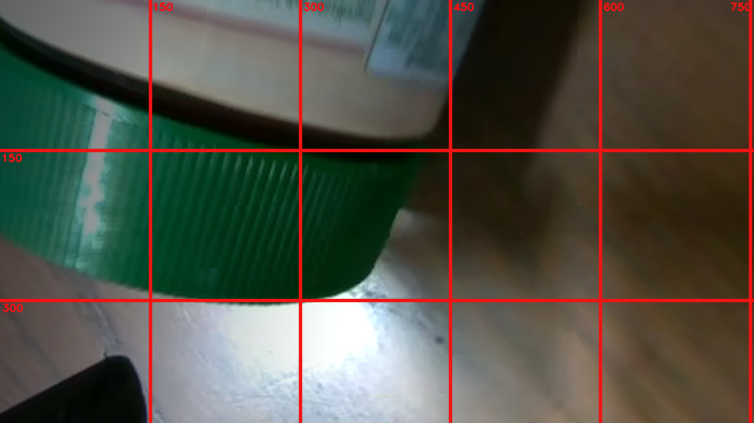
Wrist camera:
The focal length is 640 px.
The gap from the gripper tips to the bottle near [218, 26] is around 6 cm.
